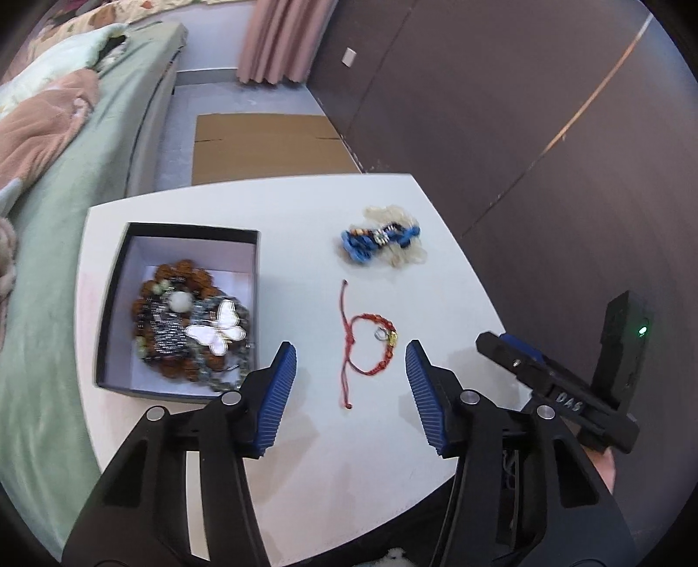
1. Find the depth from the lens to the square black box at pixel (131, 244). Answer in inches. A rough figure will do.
6
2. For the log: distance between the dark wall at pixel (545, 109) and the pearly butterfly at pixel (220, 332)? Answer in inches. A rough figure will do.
29
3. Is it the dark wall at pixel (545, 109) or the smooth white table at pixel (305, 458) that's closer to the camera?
smooth white table
